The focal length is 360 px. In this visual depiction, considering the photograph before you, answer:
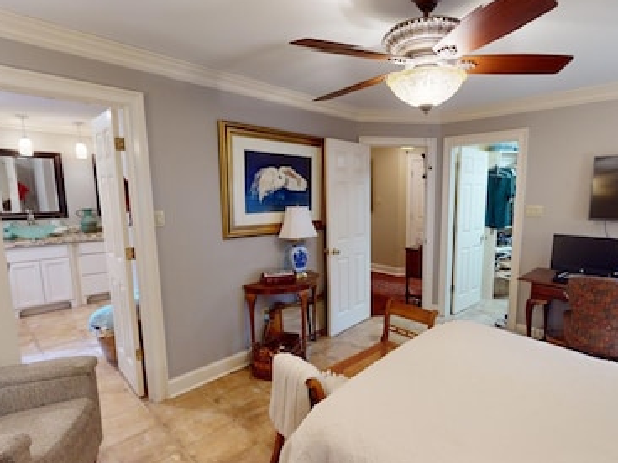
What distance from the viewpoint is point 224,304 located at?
2.89 m

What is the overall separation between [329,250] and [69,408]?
2.13 meters

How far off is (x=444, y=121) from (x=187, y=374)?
128 inches

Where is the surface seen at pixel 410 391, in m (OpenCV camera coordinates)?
(0.39, 0.59, 1.25)

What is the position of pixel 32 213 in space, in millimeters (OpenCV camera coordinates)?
(-3216, -202, 4915)

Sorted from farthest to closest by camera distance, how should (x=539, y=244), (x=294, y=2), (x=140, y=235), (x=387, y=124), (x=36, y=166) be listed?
(x=36, y=166) > (x=387, y=124) > (x=539, y=244) > (x=140, y=235) > (x=294, y=2)

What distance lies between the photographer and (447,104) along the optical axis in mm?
3229

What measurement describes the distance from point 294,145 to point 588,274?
2.67m

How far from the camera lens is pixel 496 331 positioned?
1.68 metres

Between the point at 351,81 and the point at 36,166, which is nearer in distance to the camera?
the point at 351,81

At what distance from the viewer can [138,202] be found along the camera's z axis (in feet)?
8.08

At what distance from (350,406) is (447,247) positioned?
2855 mm

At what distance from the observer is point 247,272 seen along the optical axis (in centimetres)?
302

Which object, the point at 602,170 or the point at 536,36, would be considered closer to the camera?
the point at 536,36

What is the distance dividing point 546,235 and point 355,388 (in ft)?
8.57

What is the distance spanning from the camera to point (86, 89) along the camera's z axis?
2.24 m

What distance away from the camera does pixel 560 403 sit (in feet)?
3.61

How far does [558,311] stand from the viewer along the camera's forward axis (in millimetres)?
2872

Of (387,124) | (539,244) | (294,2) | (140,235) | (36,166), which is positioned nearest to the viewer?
(294,2)

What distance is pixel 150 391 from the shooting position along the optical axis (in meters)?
2.63

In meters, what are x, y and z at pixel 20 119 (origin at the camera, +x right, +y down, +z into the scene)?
(-3.05, -1.21, 4.51)

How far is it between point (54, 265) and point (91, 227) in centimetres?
61

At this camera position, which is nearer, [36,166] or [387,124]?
[387,124]
